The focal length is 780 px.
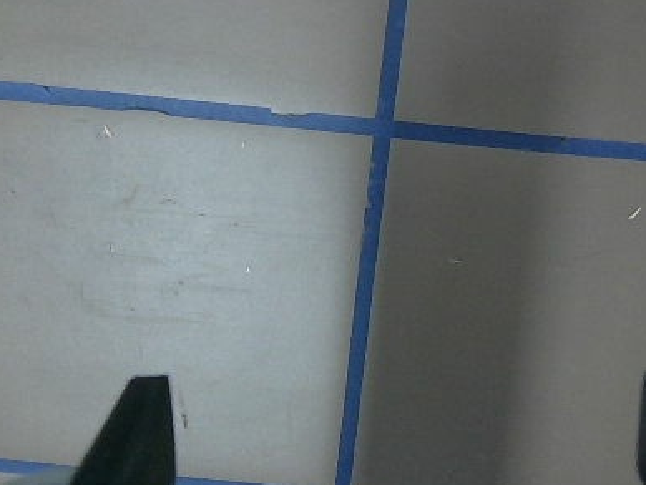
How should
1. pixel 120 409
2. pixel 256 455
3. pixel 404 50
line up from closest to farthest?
pixel 120 409, pixel 404 50, pixel 256 455

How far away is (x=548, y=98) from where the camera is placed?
0.420 meters

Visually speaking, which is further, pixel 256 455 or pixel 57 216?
pixel 256 455

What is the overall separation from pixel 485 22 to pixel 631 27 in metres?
0.079

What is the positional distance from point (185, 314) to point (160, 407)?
0.336m

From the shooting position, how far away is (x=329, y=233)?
449 millimetres

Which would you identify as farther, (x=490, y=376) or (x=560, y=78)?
(x=490, y=376)

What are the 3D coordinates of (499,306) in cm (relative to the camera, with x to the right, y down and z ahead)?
(10.4, 3.8, 45.8)

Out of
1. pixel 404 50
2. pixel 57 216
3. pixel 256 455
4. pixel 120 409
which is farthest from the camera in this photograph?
pixel 256 455

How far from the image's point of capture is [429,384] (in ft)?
1.557

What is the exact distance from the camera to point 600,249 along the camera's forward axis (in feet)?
1.458

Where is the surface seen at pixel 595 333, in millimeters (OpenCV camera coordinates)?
(162, 54, 460)

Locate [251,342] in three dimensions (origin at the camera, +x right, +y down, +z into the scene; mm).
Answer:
(-43, 60, 472)

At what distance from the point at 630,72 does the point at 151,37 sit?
261 mm

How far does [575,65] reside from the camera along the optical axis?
414mm

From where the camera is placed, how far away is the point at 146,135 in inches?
17.22

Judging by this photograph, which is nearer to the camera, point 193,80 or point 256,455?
point 193,80

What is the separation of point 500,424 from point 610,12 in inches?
9.86

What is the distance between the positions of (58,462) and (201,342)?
125 millimetres

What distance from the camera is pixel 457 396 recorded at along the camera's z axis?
1.562ft

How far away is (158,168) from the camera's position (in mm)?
443

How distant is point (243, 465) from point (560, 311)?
21.8cm

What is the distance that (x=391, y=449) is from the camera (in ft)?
1.604
